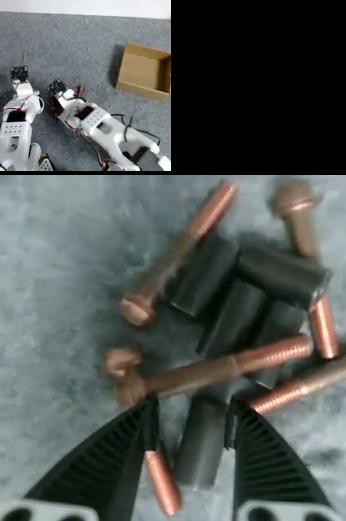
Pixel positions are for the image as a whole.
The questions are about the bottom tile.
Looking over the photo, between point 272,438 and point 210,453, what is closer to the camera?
point 272,438

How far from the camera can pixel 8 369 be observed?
0.14m

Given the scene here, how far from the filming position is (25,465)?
143mm

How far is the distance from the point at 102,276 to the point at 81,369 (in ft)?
0.14

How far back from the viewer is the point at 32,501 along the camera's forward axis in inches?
2.85

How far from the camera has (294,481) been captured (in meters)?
0.09

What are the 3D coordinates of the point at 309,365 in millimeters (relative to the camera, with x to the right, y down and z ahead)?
(60, 8, 143)

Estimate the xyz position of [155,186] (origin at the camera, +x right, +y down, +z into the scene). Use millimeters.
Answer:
(-8, -71, 145)

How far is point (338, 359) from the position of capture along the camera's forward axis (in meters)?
0.14

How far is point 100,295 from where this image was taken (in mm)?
144

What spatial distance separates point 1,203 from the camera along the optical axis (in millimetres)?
146

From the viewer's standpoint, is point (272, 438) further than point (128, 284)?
No

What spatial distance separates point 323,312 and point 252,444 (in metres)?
0.07

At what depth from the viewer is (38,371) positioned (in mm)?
144

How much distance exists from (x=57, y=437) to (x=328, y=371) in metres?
0.12

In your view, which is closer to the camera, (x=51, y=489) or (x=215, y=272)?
(x=51, y=489)

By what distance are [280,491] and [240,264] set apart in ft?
0.29
